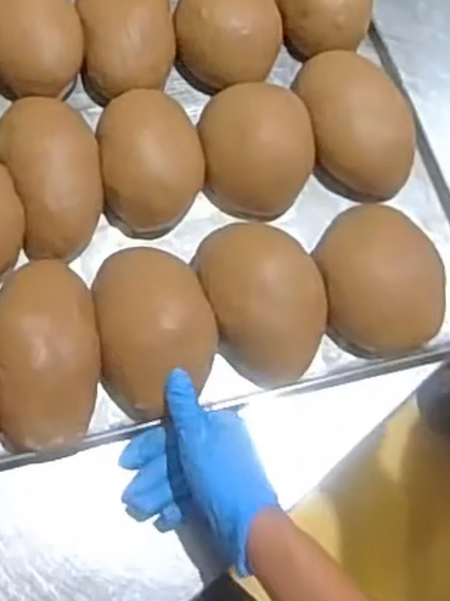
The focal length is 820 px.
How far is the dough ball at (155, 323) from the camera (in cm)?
68.1
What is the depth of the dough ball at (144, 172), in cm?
74.5
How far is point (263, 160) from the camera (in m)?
0.72
